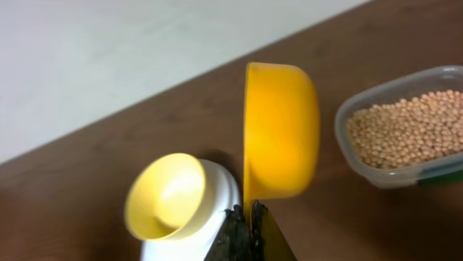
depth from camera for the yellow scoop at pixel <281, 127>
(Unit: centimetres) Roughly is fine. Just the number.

9

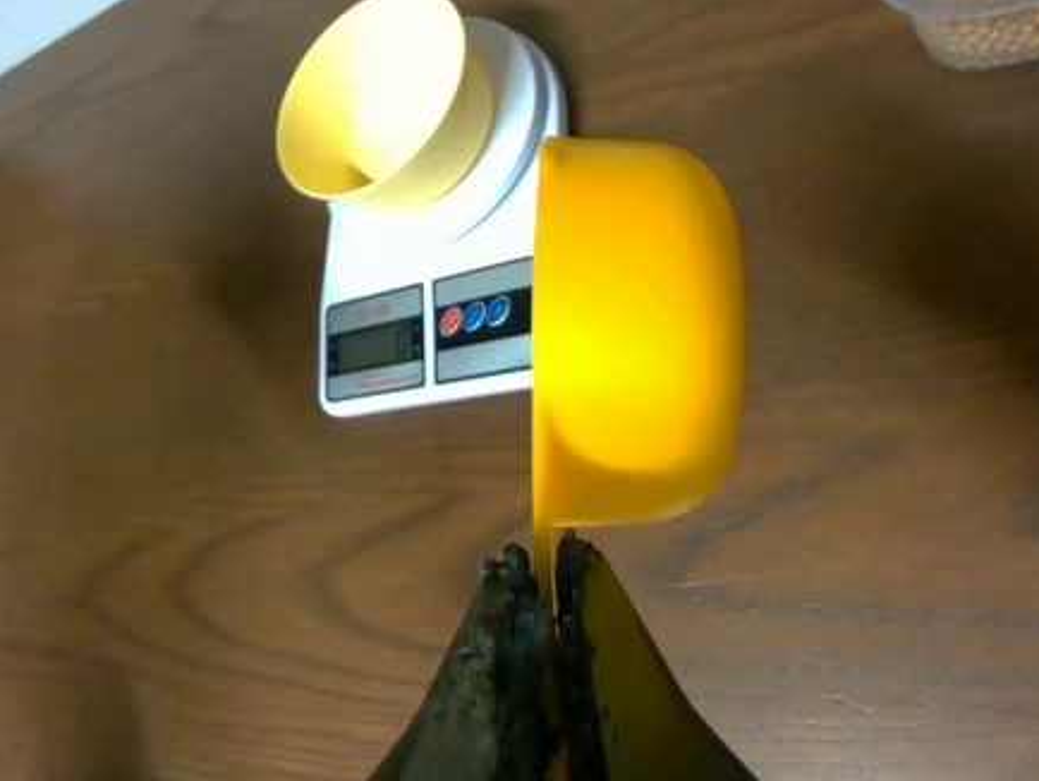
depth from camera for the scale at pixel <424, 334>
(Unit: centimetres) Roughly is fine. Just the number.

40

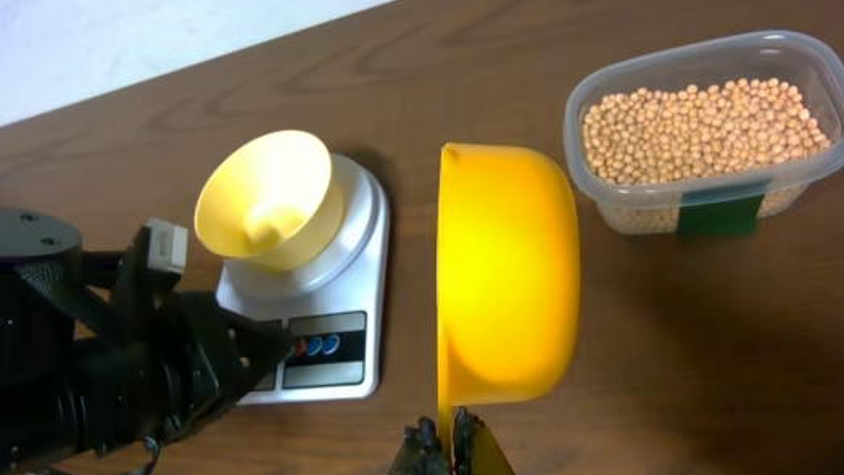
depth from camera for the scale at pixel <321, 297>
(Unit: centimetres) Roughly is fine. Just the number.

41

